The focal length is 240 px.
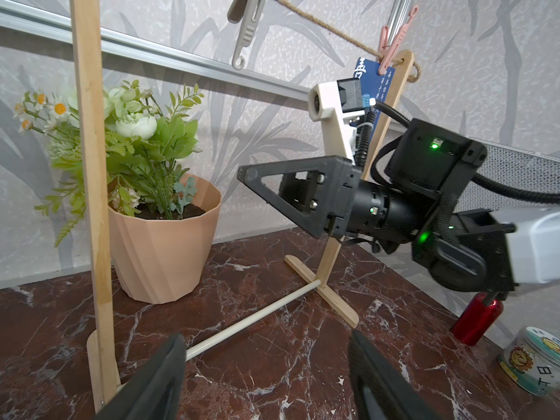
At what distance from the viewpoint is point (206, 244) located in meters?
0.424

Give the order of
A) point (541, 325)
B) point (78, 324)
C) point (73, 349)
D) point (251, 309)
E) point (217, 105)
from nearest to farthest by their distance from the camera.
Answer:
point (73, 349), point (78, 324), point (251, 309), point (217, 105), point (541, 325)

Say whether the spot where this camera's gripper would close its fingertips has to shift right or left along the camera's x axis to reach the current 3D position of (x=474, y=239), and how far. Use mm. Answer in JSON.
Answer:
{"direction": "right", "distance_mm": 188}

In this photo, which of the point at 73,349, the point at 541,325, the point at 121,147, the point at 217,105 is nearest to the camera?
the point at 121,147

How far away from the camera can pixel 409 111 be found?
0.730 meters

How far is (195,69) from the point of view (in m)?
0.424

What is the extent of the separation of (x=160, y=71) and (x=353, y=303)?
0.609m

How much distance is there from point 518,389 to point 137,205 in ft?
2.574

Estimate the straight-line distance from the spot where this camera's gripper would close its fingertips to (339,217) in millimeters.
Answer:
140

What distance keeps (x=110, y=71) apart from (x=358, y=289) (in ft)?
2.199

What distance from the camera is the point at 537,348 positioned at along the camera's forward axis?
466mm

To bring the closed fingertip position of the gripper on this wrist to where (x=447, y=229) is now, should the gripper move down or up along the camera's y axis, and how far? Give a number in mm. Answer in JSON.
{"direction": "up", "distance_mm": 32}

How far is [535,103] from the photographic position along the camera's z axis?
0.544m

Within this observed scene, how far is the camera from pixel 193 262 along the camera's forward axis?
0.409 metres

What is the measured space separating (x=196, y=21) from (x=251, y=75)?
132 mm

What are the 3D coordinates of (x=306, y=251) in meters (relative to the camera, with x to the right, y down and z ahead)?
(0.076, 0.115, 0.697)

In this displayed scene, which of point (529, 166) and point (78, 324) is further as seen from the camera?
point (529, 166)

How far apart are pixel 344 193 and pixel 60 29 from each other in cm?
42.9

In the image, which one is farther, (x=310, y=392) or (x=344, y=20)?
(x=344, y=20)

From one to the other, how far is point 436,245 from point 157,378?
0.827 ft

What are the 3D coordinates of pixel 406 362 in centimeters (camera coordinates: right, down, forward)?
(23.8, 27.0, 46.3)

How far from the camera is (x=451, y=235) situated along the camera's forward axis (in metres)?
0.241

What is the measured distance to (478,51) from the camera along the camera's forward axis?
603 mm

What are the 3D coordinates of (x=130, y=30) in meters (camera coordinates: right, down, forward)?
(-0.246, -0.276, 0.371)

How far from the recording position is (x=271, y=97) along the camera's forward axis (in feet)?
1.943

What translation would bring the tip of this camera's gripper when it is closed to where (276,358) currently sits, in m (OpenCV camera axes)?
(-0.002, 0.185, 0.303)
